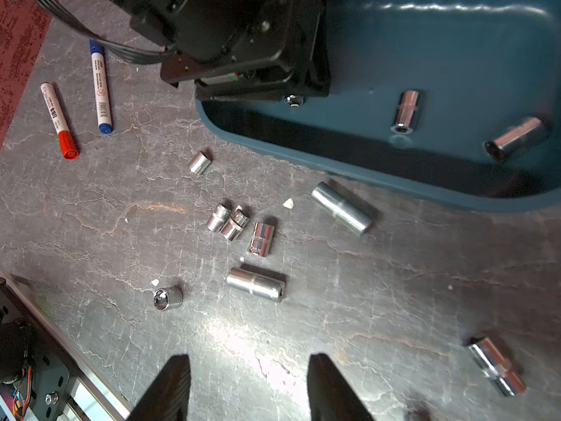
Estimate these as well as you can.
Would you agree or disagree with calling it a mistake to say the slim socket at (344, 211) is left of the gripper from the camera's view? Answer: agree
Measuring in pixels up from the bottom edge of the photo, is the slim socket at (344, 211) at a lesser height than the chrome socket at (264, 287)? Answer: no
Looking from the bottom of the picture upward, is the slim socket at (344, 211) seen later than the chrome socket at (264, 287)? Answer: yes
